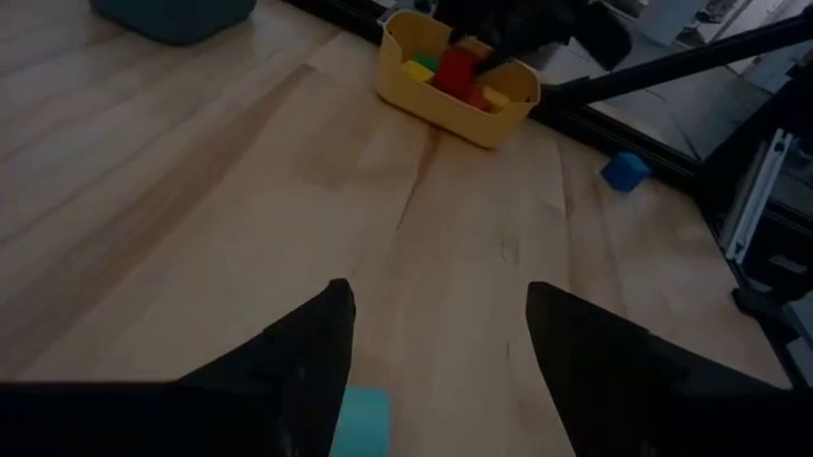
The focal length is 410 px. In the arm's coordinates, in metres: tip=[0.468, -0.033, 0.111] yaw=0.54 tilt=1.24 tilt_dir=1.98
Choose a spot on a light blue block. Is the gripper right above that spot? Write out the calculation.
Light blue block: pixel (366, 420)
Going straight down, the gripper lands at: (356, 436)
Offset right in the image: about 0.003 m
Offset up in the image: about 0.007 m
Image right, in the arm's axes = (cos(yaw), sin(yaw)) = (cos(0.54), sin(0.54)) = (0.858, 0.514)
Image up, in the arm's axes = (-sin(yaw), cos(yaw)) = (-0.514, 0.858)
Move = offset right * image right + offset up * image up = 0.003 * (0.858, 0.514) + 0.007 * (-0.514, 0.858) = (-0.001, 0.008) m
New position = tip + move = (0.468, -0.033) + (-0.001, 0.008) = (0.467, -0.025) m
Length of the move = sqrt((-0.001)^2 + 0.008^2) = 0.008 m
Lined up (within 0.02 m)? 0.008 < 0.02, so yes
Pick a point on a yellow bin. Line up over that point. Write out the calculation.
Yellow bin: pixel (489, 119)
Going straight down, the gripper lands at: (356, 436)
Offset right in the image: about 0.083 m
Offset up in the image: about 0.275 m
Image right, in the arm's axes = (cos(yaw), sin(yaw)) = (cos(0.54), sin(0.54)) = (0.858, 0.514)
Image up, in the arm's axes = (-sin(yaw), cos(yaw)) = (-0.514, 0.858)
Move = offset right * image right + offset up * image up = 0.083 * (0.858, 0.514) + 0.275 * (-0.514, 0.858) = (-0.070, 0.279) m
New position = tip + move = (0.468, -0.033) + (-0.070, 0.279) = (0.398, 0.246) m
Length of the move = sqrt((-0.070)^2 + 0.279^2) = 0.288 m
Lined up before moving (within 0.02 m)? 0.288 >= 0.02, so no
